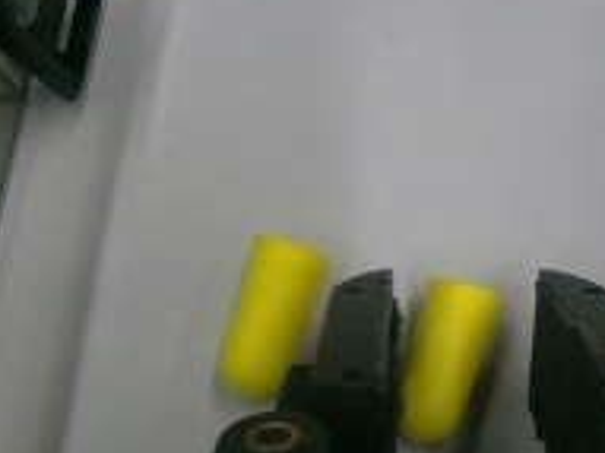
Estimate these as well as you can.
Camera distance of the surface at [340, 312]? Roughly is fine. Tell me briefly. That's 3 inches.
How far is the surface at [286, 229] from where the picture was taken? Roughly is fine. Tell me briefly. I'd say 5 inches.
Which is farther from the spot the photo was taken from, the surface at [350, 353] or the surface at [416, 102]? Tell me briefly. The surface at [416, 102], by depth.
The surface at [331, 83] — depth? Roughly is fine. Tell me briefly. 5 inches or so.
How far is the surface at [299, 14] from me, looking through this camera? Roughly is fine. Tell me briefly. 5 inches.
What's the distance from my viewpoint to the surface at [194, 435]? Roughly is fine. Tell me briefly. Close to 4 inches.
